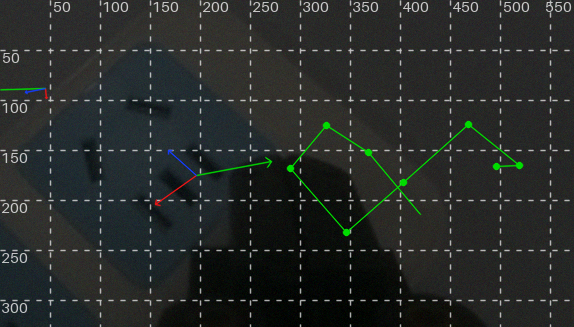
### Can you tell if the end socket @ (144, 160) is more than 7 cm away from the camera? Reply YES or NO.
YES

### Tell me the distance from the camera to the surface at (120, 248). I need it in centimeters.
approx. 10.9 cm

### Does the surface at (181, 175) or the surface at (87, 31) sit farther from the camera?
the surface at (87, 31)

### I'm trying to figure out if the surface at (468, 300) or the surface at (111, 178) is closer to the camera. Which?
the surface at (111, 178)

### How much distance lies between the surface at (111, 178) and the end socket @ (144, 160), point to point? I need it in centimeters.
approx. 0.7 cm

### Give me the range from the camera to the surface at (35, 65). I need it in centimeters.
approx. 15.0 cm

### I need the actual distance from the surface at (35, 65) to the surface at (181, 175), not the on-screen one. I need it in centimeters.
approx. 5.9 cm

